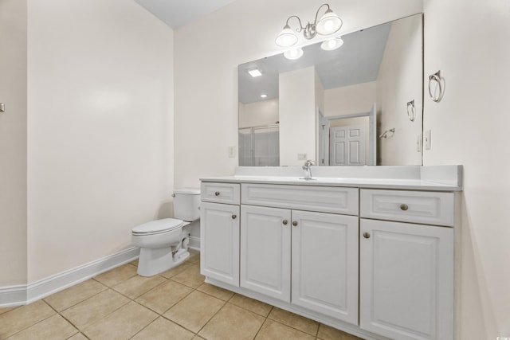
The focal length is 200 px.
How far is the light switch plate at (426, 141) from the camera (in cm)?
124.5
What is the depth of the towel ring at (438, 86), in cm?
111.6
